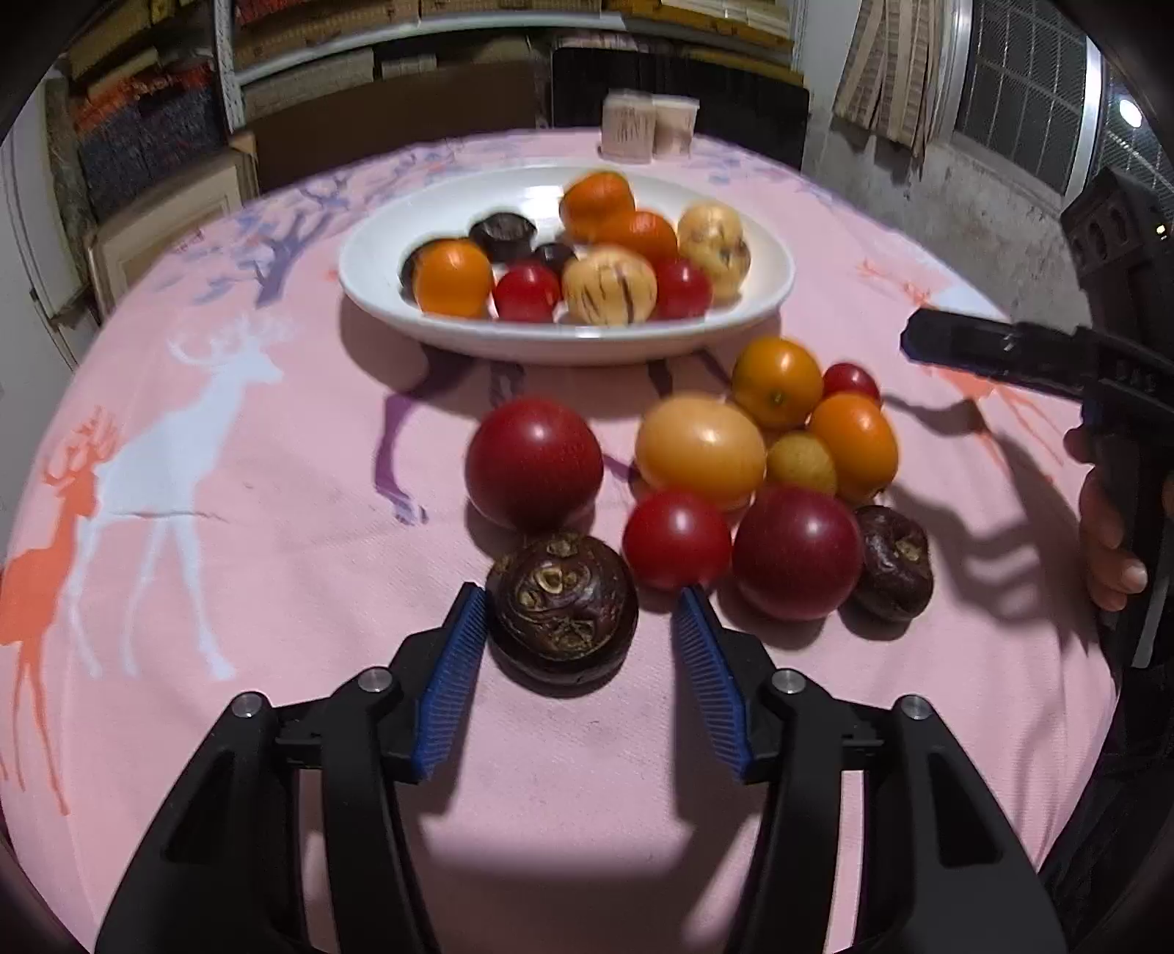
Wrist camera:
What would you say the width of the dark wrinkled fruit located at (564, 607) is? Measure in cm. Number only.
3.7
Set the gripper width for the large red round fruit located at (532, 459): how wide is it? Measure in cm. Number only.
3.9
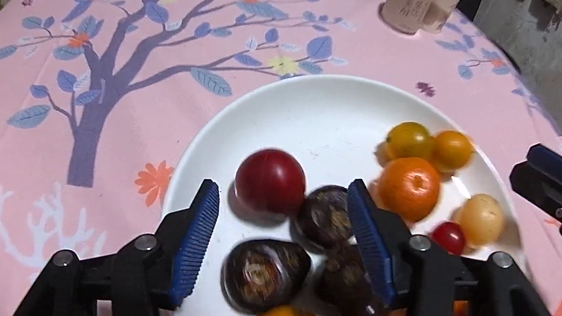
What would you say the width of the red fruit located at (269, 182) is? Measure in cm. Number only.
3.9
